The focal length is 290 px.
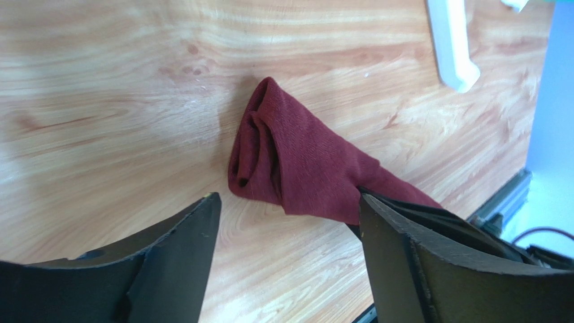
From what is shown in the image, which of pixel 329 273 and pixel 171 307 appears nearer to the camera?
pixel 171 307

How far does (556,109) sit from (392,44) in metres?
0.56

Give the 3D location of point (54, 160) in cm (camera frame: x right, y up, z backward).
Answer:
(-10.3, 0.2, -12.6)

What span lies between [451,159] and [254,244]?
0.994 ft

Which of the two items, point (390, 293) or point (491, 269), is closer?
point (491, 269)

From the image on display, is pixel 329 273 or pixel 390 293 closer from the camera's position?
pixel 390 293

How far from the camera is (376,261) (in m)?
0.12

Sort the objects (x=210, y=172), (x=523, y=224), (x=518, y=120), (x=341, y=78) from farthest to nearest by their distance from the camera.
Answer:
(x=523, y=224) > (x=518, y=120) > (x=341, y=78) > (x=210, y=172)

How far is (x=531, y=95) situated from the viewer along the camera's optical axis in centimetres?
55.5

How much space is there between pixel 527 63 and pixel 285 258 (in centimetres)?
55.0

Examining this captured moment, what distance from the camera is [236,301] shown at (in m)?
0.20

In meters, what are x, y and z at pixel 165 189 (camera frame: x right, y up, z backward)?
(-0.068, -0.013, -0.158)

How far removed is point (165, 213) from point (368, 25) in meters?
0.20

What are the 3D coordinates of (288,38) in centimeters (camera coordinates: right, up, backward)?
(-0.2, 8.1, -18.7)

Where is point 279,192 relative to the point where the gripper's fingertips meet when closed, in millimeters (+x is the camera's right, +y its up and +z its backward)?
(-6, 2, -31)

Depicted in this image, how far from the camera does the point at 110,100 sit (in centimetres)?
13.4

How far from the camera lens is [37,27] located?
4.48 inches

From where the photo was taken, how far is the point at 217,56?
0.16 metres

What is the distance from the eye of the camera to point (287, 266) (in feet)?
0.76

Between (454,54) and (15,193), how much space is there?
0.35m

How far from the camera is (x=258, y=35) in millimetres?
174

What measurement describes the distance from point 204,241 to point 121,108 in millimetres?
75

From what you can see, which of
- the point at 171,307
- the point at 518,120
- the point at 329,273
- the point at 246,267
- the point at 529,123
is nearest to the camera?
the point at 171,307

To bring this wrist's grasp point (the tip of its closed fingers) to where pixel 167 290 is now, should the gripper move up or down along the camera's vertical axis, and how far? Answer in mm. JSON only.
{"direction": "down", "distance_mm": 18}

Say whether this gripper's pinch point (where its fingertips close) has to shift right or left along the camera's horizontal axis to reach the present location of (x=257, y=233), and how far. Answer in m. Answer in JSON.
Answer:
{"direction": "left", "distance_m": 0.023}

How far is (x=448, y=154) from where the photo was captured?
37.5 centimetres

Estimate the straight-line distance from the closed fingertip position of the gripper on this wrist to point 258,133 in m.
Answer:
0.05
